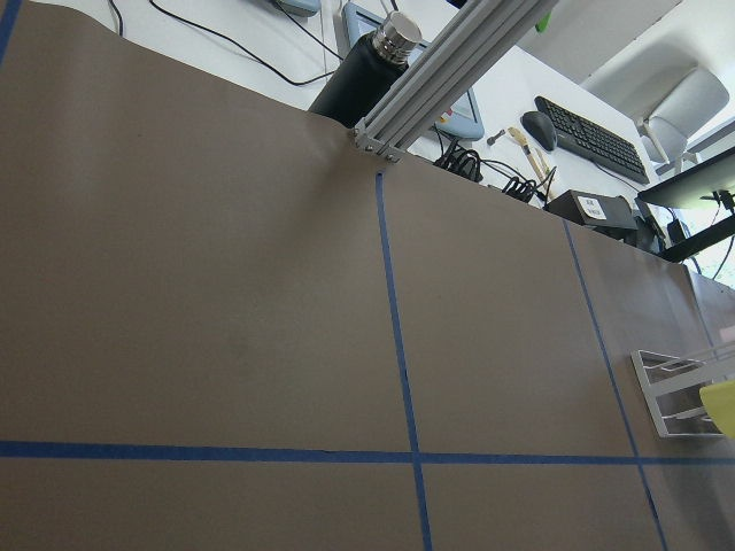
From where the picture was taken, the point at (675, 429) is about 81.2cm away.
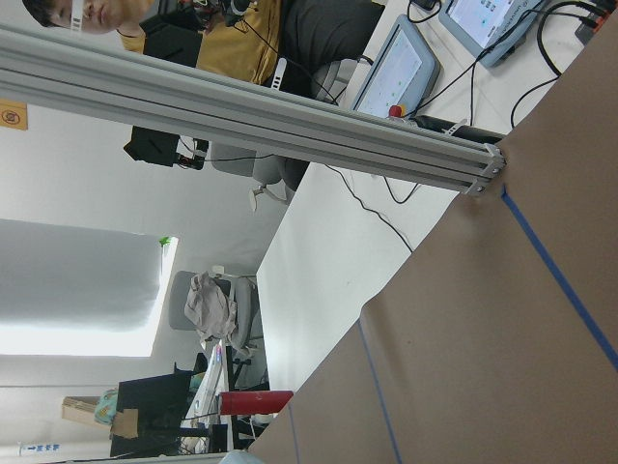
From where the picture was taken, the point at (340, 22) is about 125.0cm away.
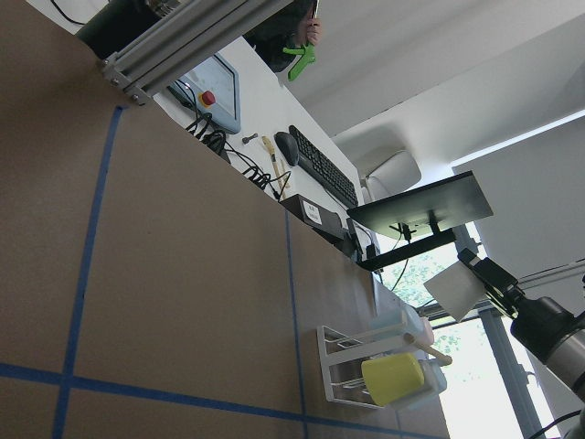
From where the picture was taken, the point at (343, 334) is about 85.2cm away.
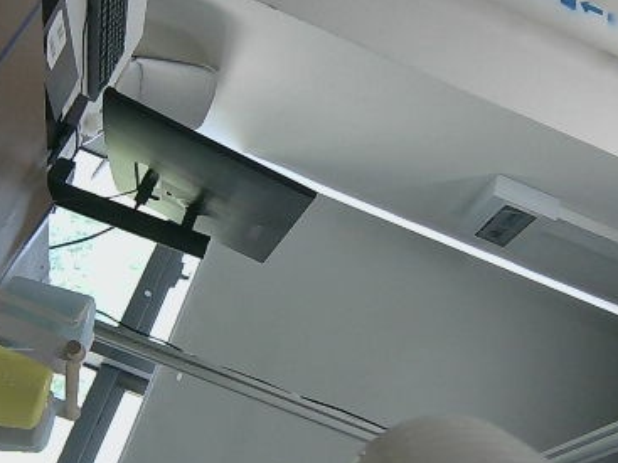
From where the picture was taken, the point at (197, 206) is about 127.5cm away.
